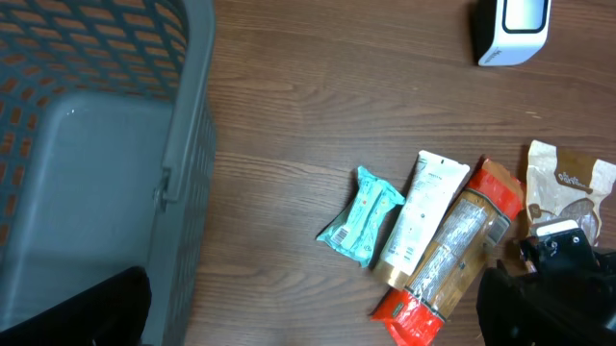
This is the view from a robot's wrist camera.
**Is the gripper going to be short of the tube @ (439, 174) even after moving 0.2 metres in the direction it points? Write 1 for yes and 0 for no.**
1

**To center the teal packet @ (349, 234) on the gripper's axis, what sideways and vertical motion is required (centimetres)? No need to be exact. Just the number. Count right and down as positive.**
[6, 20]

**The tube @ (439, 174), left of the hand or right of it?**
right

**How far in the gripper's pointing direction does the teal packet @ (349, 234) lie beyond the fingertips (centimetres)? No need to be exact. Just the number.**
29

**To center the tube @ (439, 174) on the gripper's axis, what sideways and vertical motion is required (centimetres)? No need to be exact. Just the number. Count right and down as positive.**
[19, 13]

